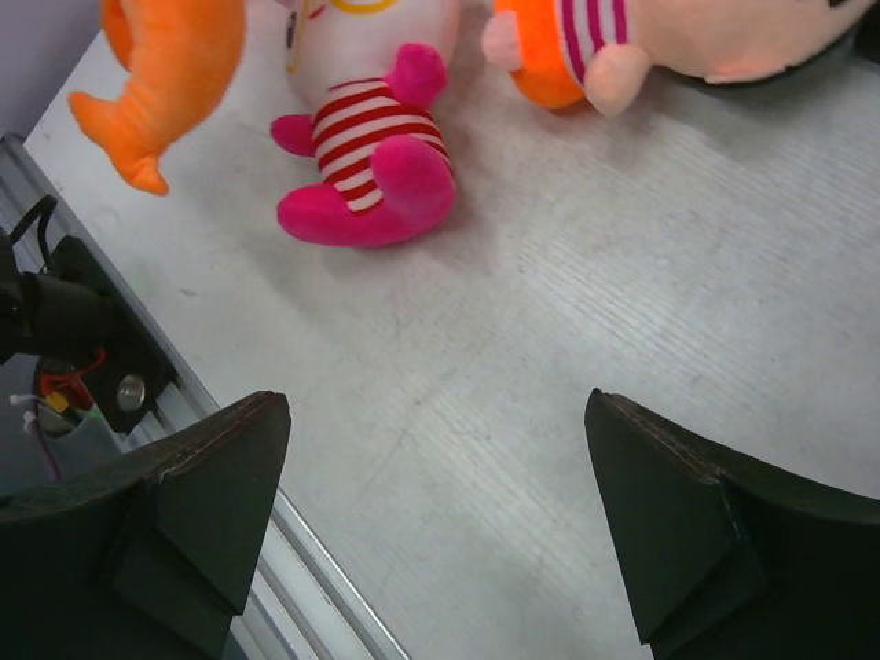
the orange plush shark near (179,47) side relative to gripper (left/right)	left
the striped doll near (371,83) L/R of the jaws	left
remaining fingertip advance to the striped doll near (371,83) (cm)	21.9
camera depth of the orange plush shark near (179,47) (cm)	23.8
